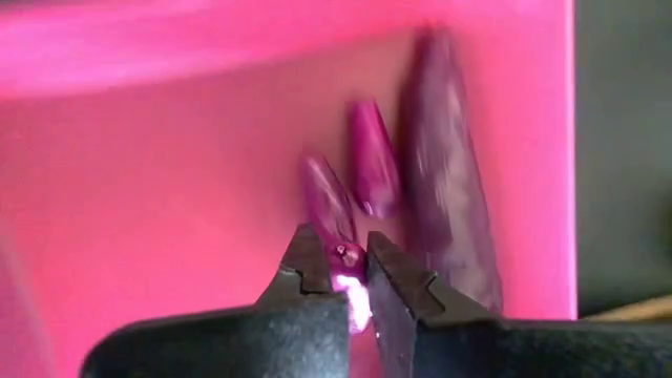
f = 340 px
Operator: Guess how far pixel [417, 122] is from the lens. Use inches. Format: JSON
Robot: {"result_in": 5.7}
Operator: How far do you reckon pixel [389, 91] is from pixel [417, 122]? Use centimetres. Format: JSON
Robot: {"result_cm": 2.9}
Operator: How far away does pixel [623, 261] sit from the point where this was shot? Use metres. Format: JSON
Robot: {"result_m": 0.206}
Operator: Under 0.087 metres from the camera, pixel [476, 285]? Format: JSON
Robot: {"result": false}
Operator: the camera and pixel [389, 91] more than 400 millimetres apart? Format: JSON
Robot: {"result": false}
